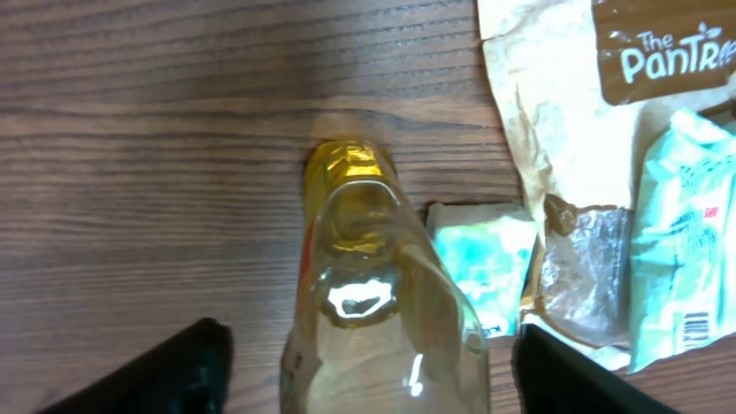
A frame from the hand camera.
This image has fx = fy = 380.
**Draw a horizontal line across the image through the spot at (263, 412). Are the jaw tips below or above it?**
above

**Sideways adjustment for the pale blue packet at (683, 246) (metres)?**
0.137 right

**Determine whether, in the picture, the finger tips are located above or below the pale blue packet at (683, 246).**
below

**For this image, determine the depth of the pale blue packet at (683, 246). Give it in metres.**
0.160

